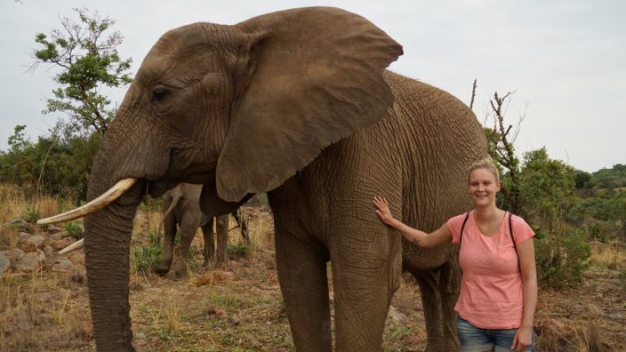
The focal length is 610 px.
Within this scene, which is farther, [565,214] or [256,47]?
[565,214]

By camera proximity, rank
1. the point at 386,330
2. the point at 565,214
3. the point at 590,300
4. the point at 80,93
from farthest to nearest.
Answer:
the point at 80,93 > the point at 565,214 > the point at 590,300 > the point at 386,330

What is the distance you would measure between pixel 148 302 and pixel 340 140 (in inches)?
206

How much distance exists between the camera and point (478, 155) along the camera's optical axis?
513 centimetres

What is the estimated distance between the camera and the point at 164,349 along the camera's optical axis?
5.84 meters

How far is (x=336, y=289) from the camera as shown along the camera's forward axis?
3.84 m

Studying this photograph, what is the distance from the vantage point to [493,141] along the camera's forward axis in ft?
32.3

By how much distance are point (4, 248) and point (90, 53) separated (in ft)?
40.2

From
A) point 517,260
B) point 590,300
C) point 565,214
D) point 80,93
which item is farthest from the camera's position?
point 80,93

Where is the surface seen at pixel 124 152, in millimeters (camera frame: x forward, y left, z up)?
(3518, 1079, 135)

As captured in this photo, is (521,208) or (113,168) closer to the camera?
(113,168)

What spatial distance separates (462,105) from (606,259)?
8.15 metres

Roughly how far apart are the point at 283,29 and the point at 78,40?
18.9 m

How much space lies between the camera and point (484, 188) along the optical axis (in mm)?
3379

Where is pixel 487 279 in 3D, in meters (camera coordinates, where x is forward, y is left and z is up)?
(3.37, -0.96, -0.57)

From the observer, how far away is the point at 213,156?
3.65 meters

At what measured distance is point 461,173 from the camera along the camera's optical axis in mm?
4859

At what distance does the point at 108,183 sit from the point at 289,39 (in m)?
1.33

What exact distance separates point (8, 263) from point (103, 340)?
5932 millimetres

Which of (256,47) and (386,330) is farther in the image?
(386,330)

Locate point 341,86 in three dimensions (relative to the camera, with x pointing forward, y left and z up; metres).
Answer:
(3.52, -0.16, 0.51)

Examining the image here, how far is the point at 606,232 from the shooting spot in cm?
1622

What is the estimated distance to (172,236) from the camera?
11.1m
